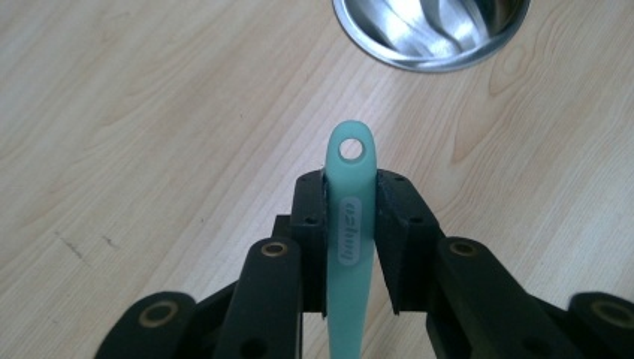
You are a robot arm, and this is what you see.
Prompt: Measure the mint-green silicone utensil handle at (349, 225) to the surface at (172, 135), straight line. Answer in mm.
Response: 190 mm

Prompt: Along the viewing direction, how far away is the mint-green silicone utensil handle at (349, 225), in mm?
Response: 105 mm

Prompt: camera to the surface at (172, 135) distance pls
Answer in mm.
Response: 244 mm

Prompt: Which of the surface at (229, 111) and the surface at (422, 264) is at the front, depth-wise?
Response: the surface at (422, 264)

